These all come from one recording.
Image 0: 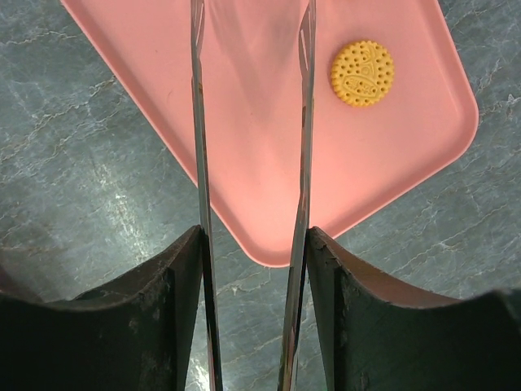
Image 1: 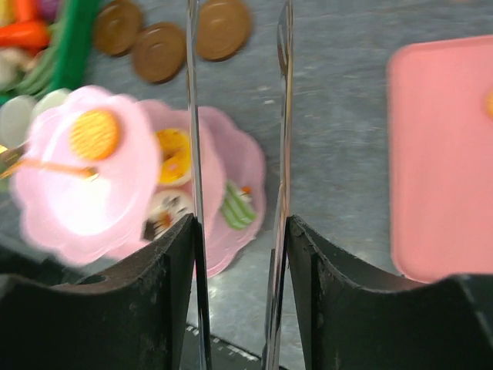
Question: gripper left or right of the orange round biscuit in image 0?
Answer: Left

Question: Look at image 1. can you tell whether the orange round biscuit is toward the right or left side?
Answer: Left

